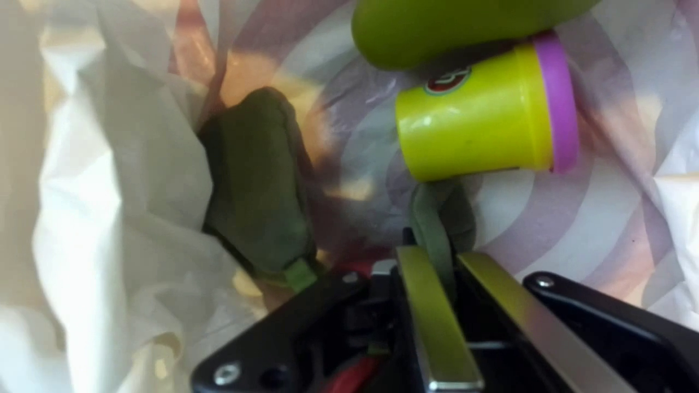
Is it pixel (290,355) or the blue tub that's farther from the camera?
no blue tub visible

What distance is the yellow tub from the camera at?
13.3 cm

